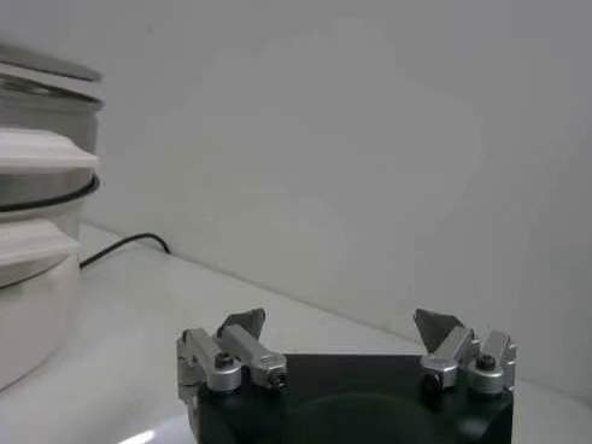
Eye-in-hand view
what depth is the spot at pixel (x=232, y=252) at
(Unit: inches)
roughly 23.5 inches
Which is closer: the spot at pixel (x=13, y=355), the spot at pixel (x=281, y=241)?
the spot at pixel (x=13, y=355)
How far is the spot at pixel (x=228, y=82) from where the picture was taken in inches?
roughly 22.0 inches
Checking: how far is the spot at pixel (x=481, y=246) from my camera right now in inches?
roughly 18.4 inches
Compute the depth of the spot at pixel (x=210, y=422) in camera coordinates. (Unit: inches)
roughly 5.2 inches
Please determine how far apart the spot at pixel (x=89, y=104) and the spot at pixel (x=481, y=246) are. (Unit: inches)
roughly 17.0 inches
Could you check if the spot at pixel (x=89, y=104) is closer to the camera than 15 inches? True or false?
true
